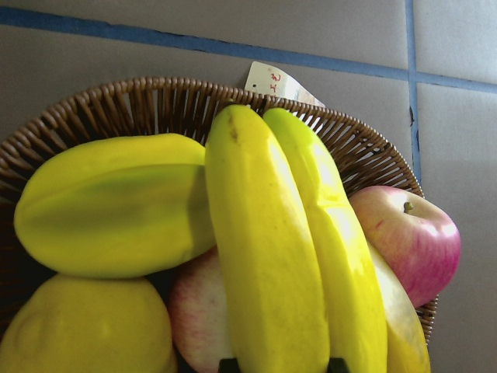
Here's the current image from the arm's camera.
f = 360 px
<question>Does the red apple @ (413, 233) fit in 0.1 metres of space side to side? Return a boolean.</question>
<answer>true</answer>
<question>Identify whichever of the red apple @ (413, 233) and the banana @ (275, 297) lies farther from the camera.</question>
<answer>the red apple</answer>
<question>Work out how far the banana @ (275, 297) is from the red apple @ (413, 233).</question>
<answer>0.125 metres</answer>
